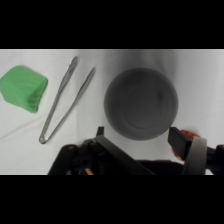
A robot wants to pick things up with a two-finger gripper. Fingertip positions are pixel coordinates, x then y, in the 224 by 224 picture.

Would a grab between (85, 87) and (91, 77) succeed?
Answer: No

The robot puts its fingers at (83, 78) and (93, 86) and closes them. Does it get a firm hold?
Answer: Yes

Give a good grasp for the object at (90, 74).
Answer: [[81, 82], [91, 88]]

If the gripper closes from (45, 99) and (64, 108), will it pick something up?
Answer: Yes

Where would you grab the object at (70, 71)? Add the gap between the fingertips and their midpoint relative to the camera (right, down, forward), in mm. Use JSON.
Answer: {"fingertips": [[51, 99], [61, 104]], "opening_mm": 28, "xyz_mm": [-140, -30, 302]}

